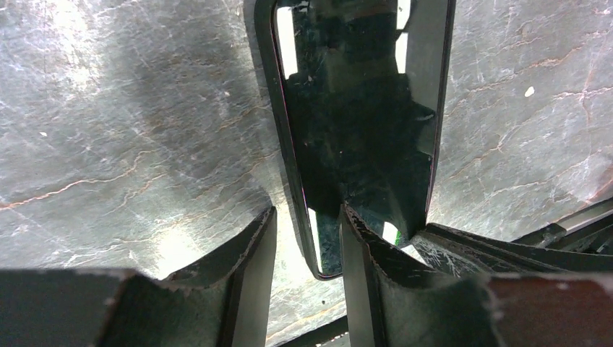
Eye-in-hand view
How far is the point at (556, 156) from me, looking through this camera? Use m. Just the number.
0.235
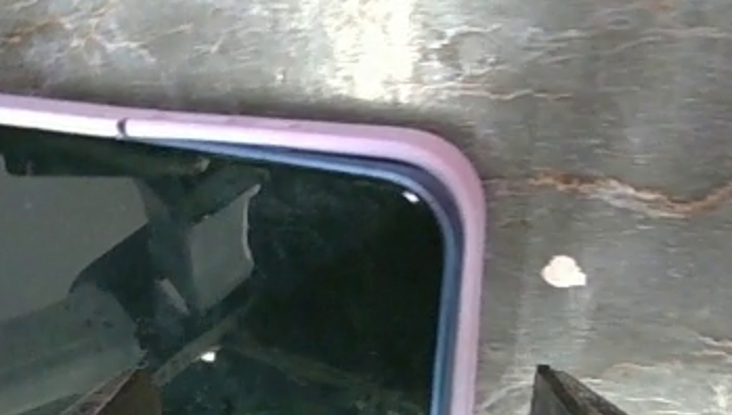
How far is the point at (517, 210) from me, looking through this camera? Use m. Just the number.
0.159
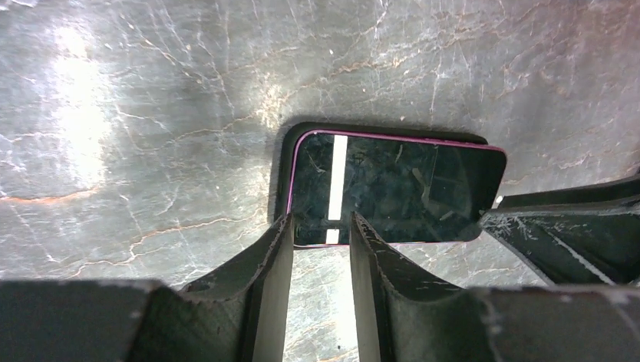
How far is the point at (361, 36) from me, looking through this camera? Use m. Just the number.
0.174
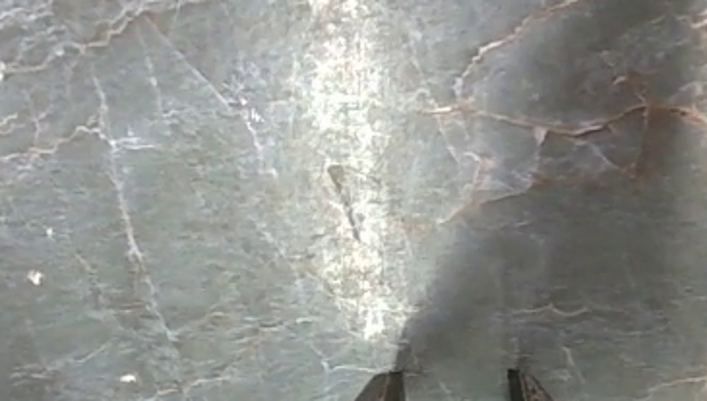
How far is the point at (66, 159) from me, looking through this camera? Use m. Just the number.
0.158
